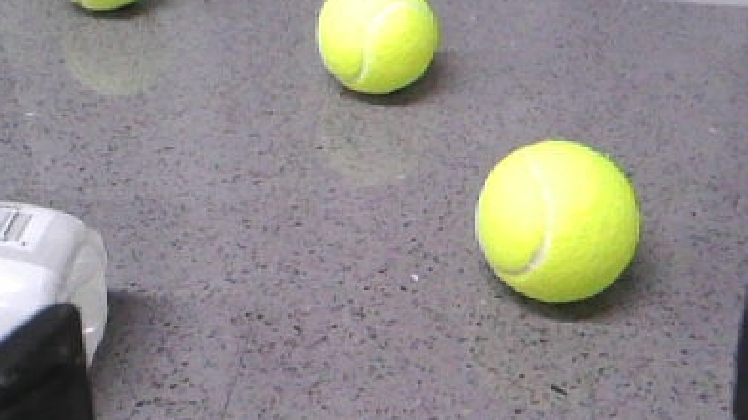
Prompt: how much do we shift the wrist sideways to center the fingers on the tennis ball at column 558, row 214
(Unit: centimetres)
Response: right by 5.9

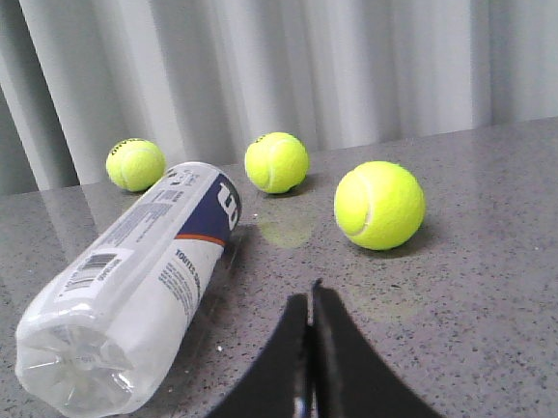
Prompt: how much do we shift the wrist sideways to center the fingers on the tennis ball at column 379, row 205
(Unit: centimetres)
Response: right by 4.8

